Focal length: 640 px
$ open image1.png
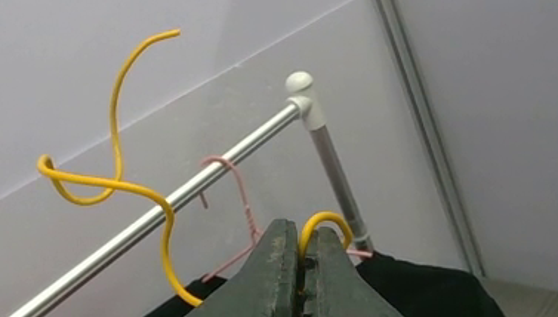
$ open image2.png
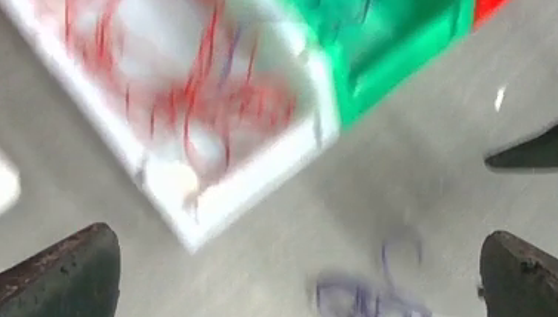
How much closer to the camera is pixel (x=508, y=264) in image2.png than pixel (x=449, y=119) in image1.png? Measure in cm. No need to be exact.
95 centimetres
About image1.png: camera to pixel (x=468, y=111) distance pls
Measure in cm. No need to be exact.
104 centimetres
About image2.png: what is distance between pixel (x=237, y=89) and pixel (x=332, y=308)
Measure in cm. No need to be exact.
16 centimetres
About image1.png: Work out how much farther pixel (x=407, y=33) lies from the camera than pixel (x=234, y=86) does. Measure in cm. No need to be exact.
17 centimetres
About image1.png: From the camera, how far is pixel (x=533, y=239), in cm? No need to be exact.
107 centimetres
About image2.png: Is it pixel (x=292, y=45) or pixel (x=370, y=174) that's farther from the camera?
pixel (x=370, y=174)
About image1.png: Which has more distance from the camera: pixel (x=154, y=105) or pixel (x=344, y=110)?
pixel (x=344, y=110)
